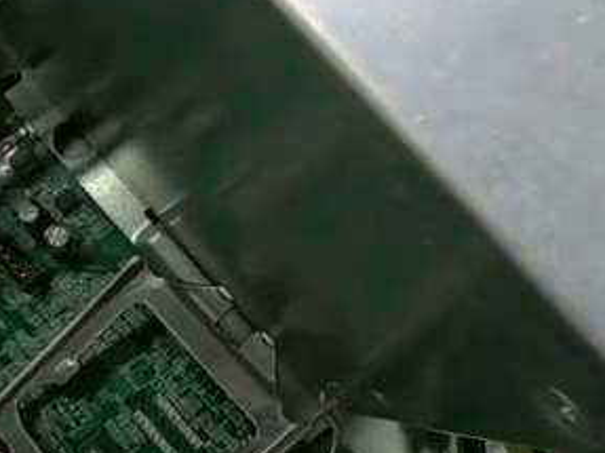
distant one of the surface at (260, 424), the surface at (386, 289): the surface at (260, 424)
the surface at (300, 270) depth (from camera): 107 mm
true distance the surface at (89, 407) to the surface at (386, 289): 121 mm
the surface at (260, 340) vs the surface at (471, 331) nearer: the surface at (471, 331)
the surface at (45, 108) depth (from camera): 201 mm
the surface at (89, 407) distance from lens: 181 mm
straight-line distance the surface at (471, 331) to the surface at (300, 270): 41 mm
